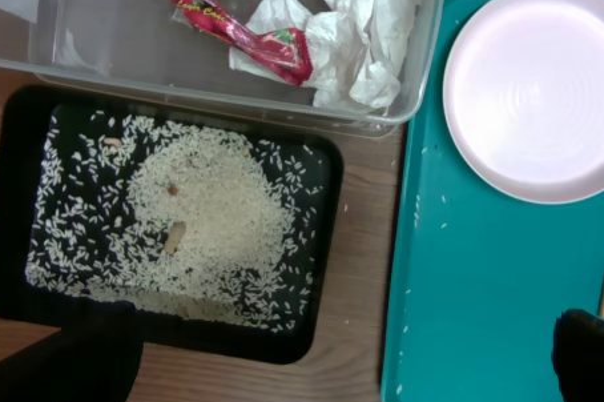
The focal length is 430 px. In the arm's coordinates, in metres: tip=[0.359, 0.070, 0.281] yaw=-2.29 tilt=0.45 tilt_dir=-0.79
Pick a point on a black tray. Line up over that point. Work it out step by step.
Black tray: pixel (12, 300)
Spot straight below the gripper: (337, 209)
Gap right in the picture ≈ -0.281 m
Gap up in the picture ≈ -0.080 m
Picture right, in the arm's axes = (cos(yaw), sin(yaw)) = (cos(-2.29), sin(-2.29)) = (-0.659, -0.752)
Picture up, in the arm's axes = (-sin(yaw), cos(yaw)) = (0.752, -0.659)
Move = gap right × picture right + gap up × picture up = -0.281 × (-0.659, -0.752) + (-0.080) × (0.752, -0.659) = (0.125, 0.264) m
Goal = tip + move = (0.359, 0.070) + (0.125, 0.264) = (0.484, 0.334) m
Distance to move = √(0.125² + 0.264²) = 0.292 m
Lined up already (within 0.02 m)? 0.292 ≥ 0.02, so no
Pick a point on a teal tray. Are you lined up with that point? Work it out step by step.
Teal tray: pixel (495, 272)
Spot straight below the gripper: (337, 209)
Gap right in the picture ≈ 0.142 m
Gap up in the picture ≈ -0.055 m
Picture right, in the arm's axes = (cos(yaw), sin(yaw)) = (cos(-2.29), sin(-2.29)) = (-0.659, -0.752)
Picture up, in the arm's axes = (-sin(yaw), cos(yaw)) = (0.752, -0.659)
Move = gap right × picture right + gap up × picture up = 0.142 × (-0.659, -0.752) + (-0.055) × (0.752, -0.659) = (-0.135, -0.071) m
Goal = tip + move = (0.359, 0.070) + (-0.135, -0.071) = (0.224, -0.001) m
Distance to move = √((-0.135)² + (-0.071)²) = 0.153 m
Lined up (within 0.02 m)? 0.153 ≥ 0.02, so no
